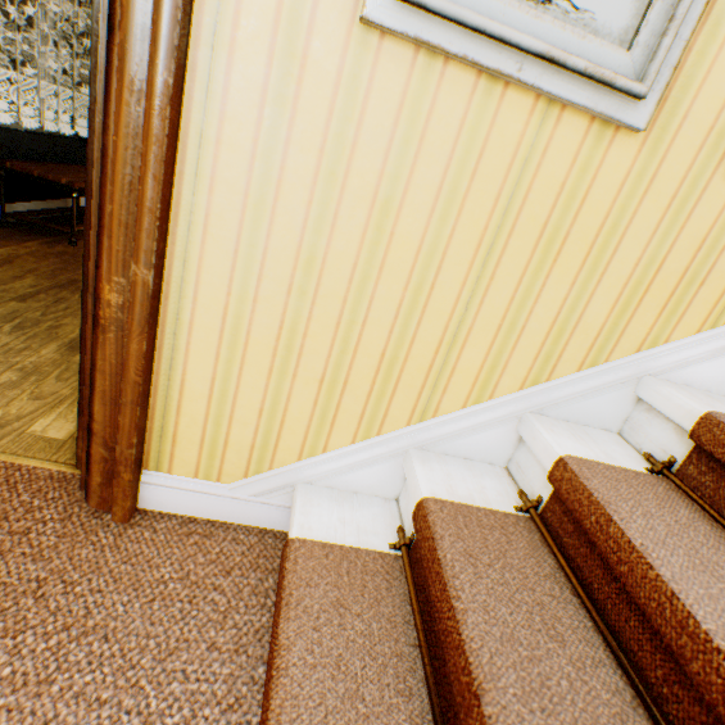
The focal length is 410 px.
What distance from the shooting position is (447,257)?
46.1 inches

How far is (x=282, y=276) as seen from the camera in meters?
1.16

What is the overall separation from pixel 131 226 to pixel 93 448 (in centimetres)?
73

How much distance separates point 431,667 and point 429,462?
0.56 meters

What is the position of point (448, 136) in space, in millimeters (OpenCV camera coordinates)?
(220, -577, 1044)

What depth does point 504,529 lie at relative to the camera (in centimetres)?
116

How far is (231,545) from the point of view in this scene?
55.7 inches

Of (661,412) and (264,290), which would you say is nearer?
(264,290)

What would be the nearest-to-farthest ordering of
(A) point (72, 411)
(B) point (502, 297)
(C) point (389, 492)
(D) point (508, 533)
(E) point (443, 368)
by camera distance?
(D) point (508, 533) → (B) point (502, 297) → (E) point (443, 368) → (C) point (389, 492) → (A) point (72, 411)

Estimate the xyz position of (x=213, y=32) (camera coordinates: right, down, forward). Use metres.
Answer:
(-0.34, -0.75, 0.92)

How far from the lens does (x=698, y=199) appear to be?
115cm

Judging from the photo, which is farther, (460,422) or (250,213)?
(460,422)

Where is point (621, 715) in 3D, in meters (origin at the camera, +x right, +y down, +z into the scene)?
(0.49, 0.66, 0.77)

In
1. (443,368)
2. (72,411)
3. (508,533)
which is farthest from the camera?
(72,411)

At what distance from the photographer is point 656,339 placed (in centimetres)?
133

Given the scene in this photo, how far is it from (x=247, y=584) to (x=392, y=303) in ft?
3.26

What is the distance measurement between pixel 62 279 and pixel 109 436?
2370 mm

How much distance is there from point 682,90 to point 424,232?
0.73 meters

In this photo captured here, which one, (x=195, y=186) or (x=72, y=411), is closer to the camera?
(x=195, y=186)

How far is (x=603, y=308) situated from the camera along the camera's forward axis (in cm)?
127

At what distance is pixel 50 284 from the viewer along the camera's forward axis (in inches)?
113

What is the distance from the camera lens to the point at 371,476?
1.46 meters

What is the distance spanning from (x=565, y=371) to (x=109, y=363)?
4.62 feet
